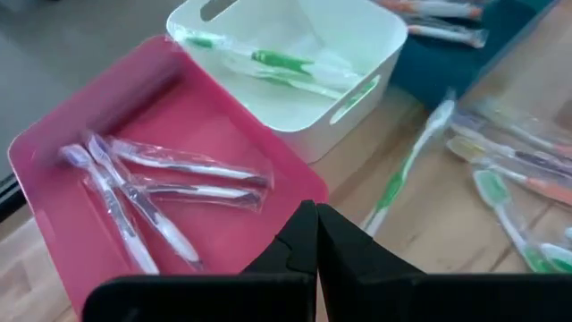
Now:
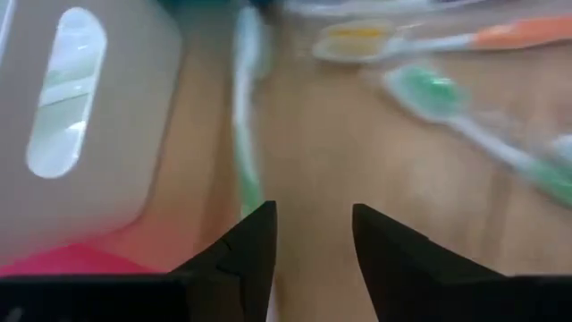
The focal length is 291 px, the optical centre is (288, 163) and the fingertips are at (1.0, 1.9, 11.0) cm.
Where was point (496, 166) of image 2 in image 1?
[507, 240]
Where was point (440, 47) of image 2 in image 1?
[508, 173]
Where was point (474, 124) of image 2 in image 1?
[505, 215]
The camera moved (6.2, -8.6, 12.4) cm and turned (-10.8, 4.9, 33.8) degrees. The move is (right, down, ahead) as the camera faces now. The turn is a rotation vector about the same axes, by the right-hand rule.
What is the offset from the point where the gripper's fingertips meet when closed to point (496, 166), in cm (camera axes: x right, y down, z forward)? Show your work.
In image 1: (507, 240)
Lens distortion: small
With the camera's turn undone = (507, 240) rotated by (10.8, -4.9, -33.8) degrees = (463, 64)
Shift in y = 64 - 166 = -102 px
Pixels from centre = 64 - 163 = -99 px
Depth = (focal length * move down - pixels from centre * move ahead) / shift = (291 * (-8.6) - (-99) * 12.4) / (-102) = (-2502.6 - (-1227.6)) / (-102) = -1275 / (-102) = 12.5 cm
Right of the camera ≈ 9.1 cm
Down from the camera ≈ 0.1 cm
From the fingertips = (right, down, depth) - fingertips = (9.1, 0.1, 12.5) - (1.0, 1.9, 11.0) = (8.1, -1.8, 1.5) cm
Is that point where the fingertips would close? no
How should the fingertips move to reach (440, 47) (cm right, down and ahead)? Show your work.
In image 1: (508, 173)
Lens distortion: small
With the camera's turn undone = (508, 173) rotated by (10.8, -4.9, -33.8) degrees = (436, 5)
Shift in y = 5 - 47 = -42 px
Pixels from centre = 5 - 163 = -158 px
Depth = (focal length * move down - pixels from centre * move ahead) / shift = (291 * (-8.6) - (-158) * 12.4) / (-42) = (-2502.6 - (-1959.2)) / (-42) = -543.4 / (-42) = 12.9 cm
Right of the camera = (x - centre x) * depth / focal length = (440 - 288) * 12.9 / 291 = 6.7 cm
Down from the camera = (y - centre y) * depth / focal length = (47 - 163) * 12.9 / 291 = -5.1 cm
From the fingertips = (right, down, depth) - fingertips = (6.7, -5.1, 12.9) - (1.0, 1.9, 11.0) = (5.7, -7.0, 1.9) cm
Is that point where the fingertips would close? no
